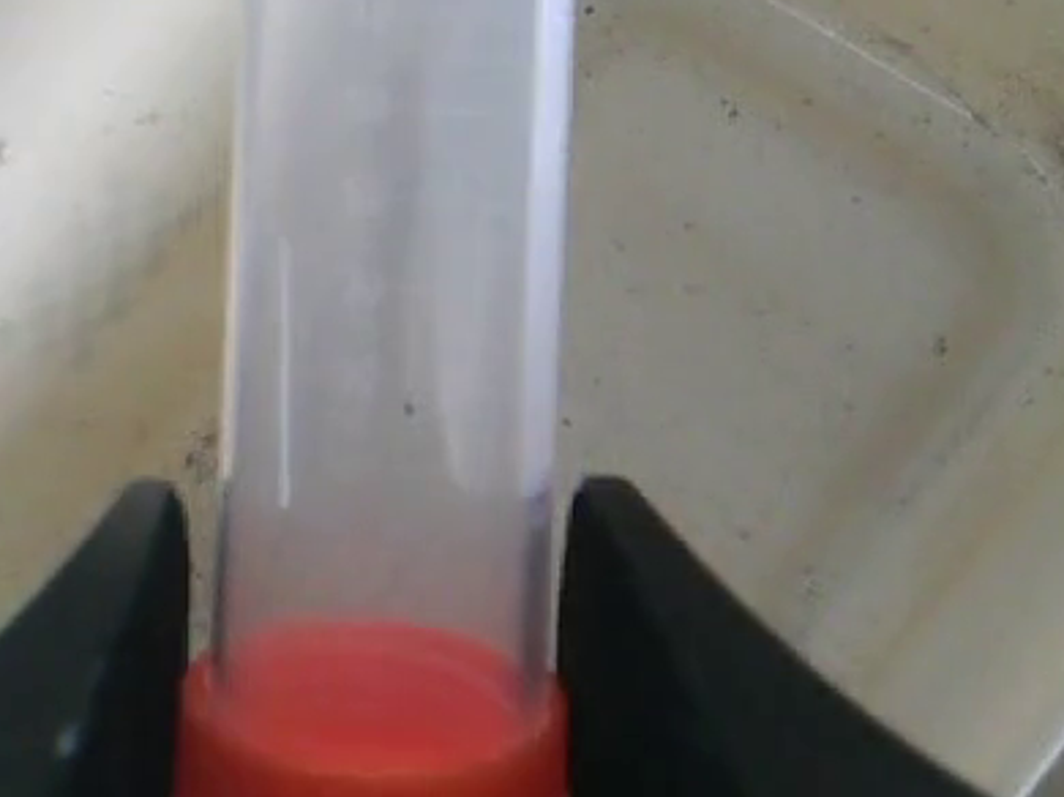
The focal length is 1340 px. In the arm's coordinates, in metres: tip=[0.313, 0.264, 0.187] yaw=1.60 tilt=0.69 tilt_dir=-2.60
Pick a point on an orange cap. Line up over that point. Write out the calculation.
Orange cap: pixel (377, 773)
Where the gripper would land: (371, 579)
Error right in the picture ≈ 0.008 m
Error up in the picture ≈ -0.013 m
Picture right, in the arm's axes = (cos(yaw), sin(yaw)) = (cos(1.60), sin(1.60)) = (-0.029, 1.000)
Picture up, in the arm's axes = (-sin(yaw), cos(yaw)) = (-1.000, -0.029)
Move = error right · picture right + error up · picture up = 0.008 · (-0.029, 1.000) + (-0.013) · (-1.000, -0.029) = (0.013, 0.008) m
Target = tip + move = (0.313, 0.264) + (0.013, 0.008) = (0.326, 0.272) m
Distance to move = √(0.013² + 0.008²) = 0.015 m
Lined up before the move (within 0.02 m)? 0.015 < 0.02, so yes
